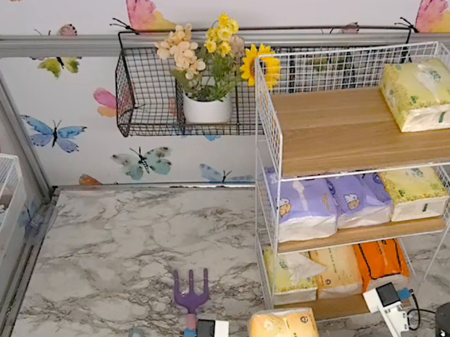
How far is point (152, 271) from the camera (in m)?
1.080
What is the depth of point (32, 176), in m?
1.195
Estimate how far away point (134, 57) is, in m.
0.949
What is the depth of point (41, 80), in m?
1.021
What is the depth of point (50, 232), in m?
1.150
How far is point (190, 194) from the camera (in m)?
1.233
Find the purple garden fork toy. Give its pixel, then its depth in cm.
(192, 300), 102.6 cm
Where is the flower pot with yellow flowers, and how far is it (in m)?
(204, 68), 0.867 m
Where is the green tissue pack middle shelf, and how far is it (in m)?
(423, 193), 0.801 m
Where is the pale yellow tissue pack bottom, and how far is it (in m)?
(285, 270), 1.000 m
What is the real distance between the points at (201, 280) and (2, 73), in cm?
59.8
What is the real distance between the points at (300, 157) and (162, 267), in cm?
50.6
